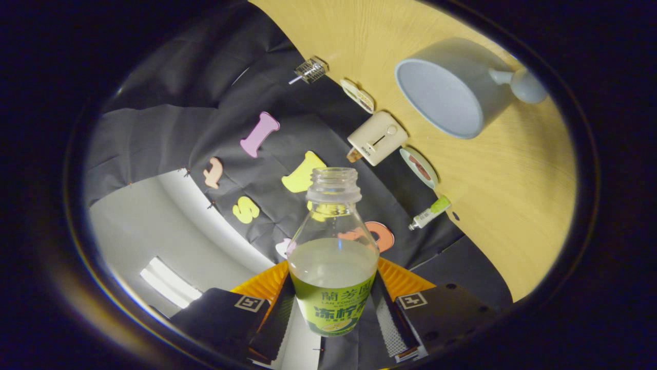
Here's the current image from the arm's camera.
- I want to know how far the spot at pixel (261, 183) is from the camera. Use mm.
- Roughly 889 mm
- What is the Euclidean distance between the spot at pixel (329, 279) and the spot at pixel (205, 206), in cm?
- Roughly 148.7 cm
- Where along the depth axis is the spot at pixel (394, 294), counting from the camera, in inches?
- Roughly 2.9 in
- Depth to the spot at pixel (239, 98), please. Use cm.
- Roughly 72.3 cm
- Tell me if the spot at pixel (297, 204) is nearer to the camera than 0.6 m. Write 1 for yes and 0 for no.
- 0
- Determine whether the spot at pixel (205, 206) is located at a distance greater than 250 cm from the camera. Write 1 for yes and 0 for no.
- 0
